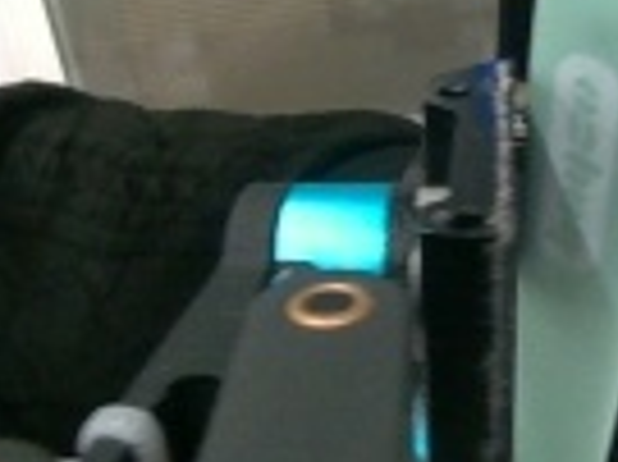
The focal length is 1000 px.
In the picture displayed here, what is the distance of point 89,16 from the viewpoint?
89.77 inches

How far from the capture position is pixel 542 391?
0.370ft

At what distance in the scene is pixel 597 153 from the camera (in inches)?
3.79

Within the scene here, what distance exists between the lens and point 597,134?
0.095 meters

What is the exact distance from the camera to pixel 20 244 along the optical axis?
0.407m

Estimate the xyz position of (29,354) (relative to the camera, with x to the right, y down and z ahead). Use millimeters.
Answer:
(-102, 45, 408)

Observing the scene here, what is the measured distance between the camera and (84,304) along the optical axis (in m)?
0.399

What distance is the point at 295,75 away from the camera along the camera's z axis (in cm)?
227.4

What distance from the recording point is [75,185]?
401mm

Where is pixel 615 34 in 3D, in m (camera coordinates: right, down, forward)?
(0.029, -0.018, 0.089)

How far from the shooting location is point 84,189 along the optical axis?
399 mm

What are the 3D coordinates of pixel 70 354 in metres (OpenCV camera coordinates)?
(-0.086, 0.045, 0.404)
